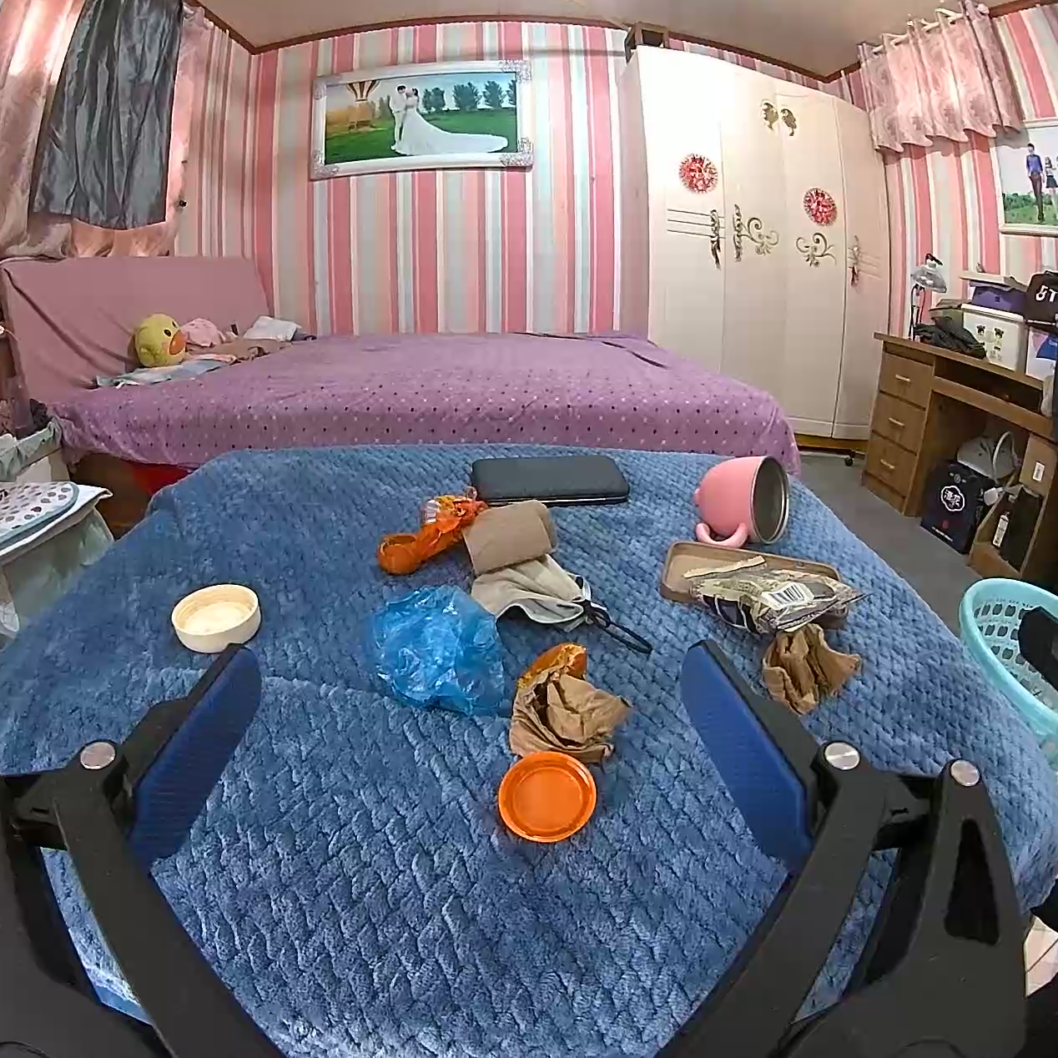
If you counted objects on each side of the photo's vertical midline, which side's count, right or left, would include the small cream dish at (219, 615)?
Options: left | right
left
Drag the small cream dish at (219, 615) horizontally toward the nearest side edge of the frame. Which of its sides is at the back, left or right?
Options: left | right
right
